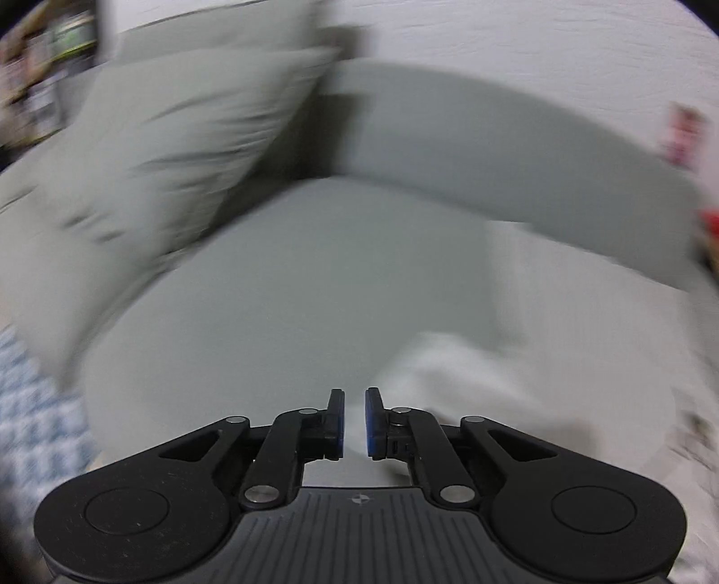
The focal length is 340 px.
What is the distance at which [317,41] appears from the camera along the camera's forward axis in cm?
48.1

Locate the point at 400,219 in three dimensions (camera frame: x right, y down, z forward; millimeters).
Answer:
(56, -150, 492)

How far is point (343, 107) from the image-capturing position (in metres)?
0.570

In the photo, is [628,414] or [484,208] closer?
[628,414]

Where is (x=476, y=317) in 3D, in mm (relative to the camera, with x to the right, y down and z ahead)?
(125, -1, 356)

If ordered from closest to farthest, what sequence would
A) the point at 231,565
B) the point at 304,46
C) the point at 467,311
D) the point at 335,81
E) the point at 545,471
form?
the point at 231,565 < the point at 545,471 < the point at 467,311 < the point at 304,46 < the point at 335,81

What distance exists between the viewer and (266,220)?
1.540 ft

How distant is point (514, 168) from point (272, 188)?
1.420 feet

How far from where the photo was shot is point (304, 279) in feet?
1.244

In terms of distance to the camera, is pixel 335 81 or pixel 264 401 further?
pixel 335 81

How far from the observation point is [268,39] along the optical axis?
1.494ft

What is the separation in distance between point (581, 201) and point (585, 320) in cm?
25.7

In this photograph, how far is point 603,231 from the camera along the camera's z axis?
479mm

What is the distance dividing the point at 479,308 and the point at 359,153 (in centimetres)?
40.8

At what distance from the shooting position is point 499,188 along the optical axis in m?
0.528

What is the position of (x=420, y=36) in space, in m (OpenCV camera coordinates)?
(0.121, -0.598, 0.515)

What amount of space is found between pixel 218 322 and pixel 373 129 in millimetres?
470

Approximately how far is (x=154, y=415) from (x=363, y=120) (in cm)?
59.8

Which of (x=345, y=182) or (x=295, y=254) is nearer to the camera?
(x=295, y=254)

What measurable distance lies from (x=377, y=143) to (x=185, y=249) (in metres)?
0.395

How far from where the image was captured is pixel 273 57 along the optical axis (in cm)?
42.4

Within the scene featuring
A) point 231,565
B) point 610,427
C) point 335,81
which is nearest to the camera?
point 231,565

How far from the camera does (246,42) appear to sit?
45.0 cm
